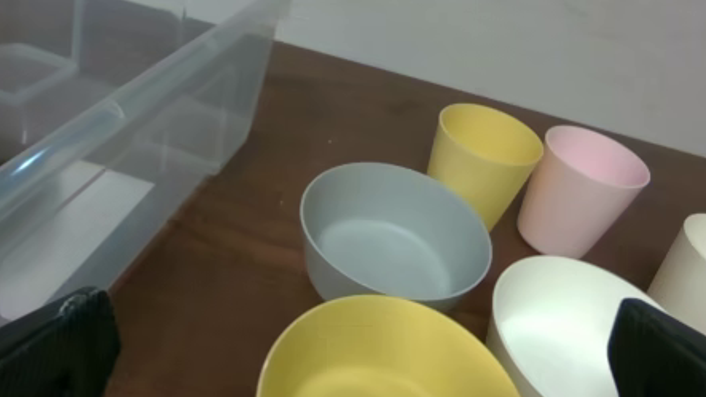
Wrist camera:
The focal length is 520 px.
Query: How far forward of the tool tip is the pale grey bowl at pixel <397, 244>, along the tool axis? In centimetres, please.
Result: about 23.0cm
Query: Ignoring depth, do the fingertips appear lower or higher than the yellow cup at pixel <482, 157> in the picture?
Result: lower
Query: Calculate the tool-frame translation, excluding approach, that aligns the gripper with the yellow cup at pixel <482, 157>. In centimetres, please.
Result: 8.0cm to the right; 7.2cm down
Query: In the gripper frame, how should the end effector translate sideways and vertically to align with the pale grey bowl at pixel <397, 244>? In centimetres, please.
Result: 2.8cm to the right; 14.1cm down
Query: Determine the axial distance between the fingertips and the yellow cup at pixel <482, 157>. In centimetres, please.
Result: about 22.9cm
